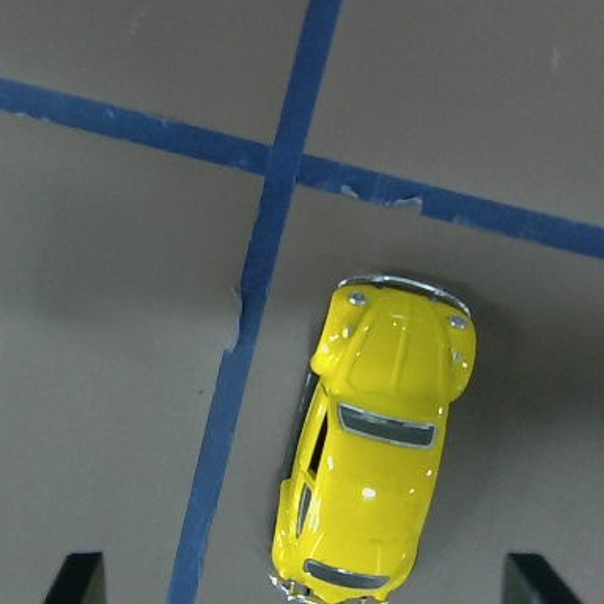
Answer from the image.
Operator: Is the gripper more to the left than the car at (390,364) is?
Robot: yes
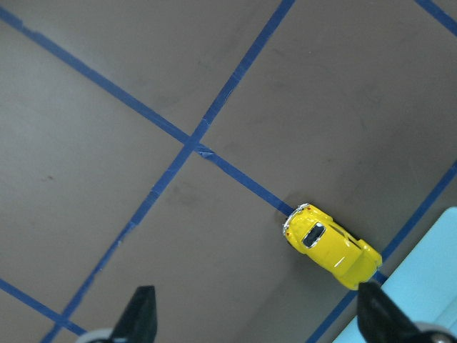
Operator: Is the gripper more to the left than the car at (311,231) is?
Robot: yes
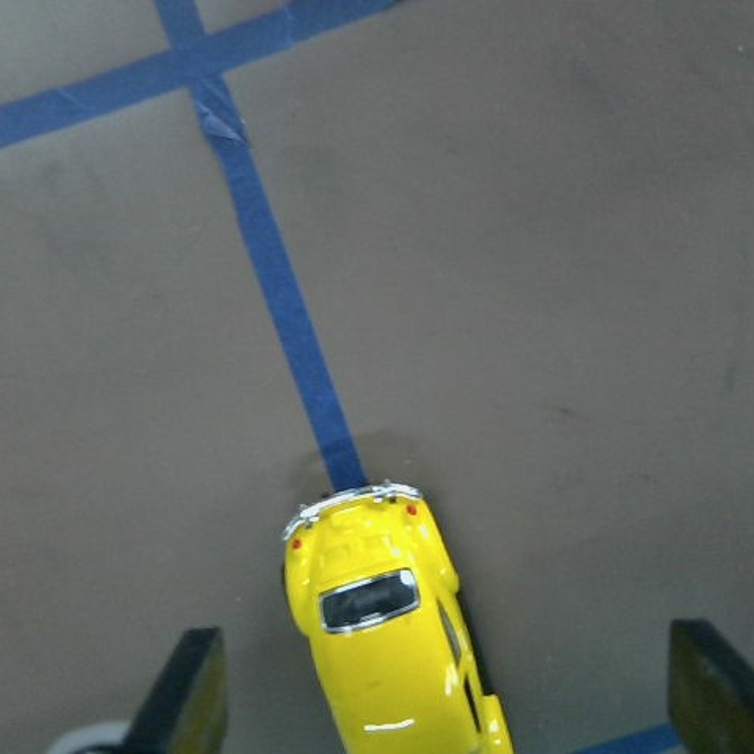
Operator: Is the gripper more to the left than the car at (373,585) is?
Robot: no
